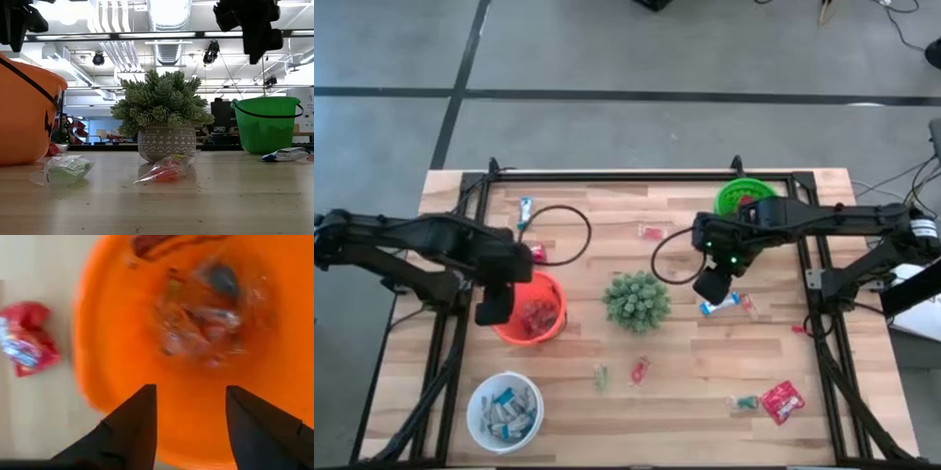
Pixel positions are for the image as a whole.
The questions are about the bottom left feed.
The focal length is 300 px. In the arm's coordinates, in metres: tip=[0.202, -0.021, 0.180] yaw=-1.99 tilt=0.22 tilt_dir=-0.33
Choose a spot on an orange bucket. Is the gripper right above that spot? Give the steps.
Orange bucket: at (237, 315)
Spot straight below the gripper: (181, 346)
Gap right in the picture ≈ 0.048 m
Gap up in the picture ≈ 0.025 m
Picture right, in the arm's axes = (cos(yaw), sin(yaw)) = (cos(-1.99), sin(-1.99)) = (-0.407, -0.913)
Picture up, in the arm's axes = (-sin(yaw), cos(yaw)) = (0.913, -0.407)
Move = gap right · picture right + gap up · picture up = 0.048 · (-0.407, -0.913) + 0.025 · (0.913, -0.407) = (0.003, -0.054) m
New position = tip + move = (0.202, -0.021) + (0.003, -0.054) = (0.205, -0.075) m
Length of the move = √(0.003² + (-0.054)²) = 0.054 m
Lined up (within 0.02 m)? 0.054 ≥ 0.02, so no
